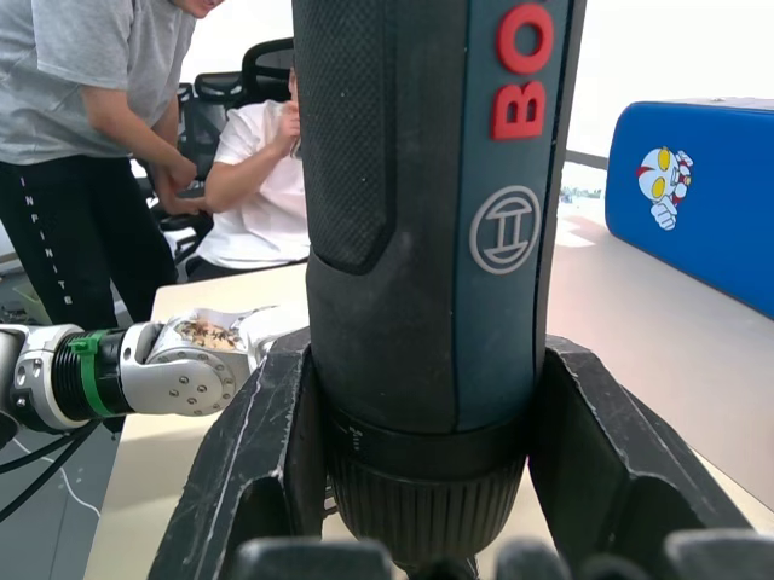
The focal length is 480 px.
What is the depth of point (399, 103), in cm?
5.4
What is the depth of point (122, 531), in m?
0.297
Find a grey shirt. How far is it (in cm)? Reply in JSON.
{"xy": [61, 45], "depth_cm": 87.0}
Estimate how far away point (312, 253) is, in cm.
6.8
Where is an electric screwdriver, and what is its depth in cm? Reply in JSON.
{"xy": [437, 102], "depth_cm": 5.4}
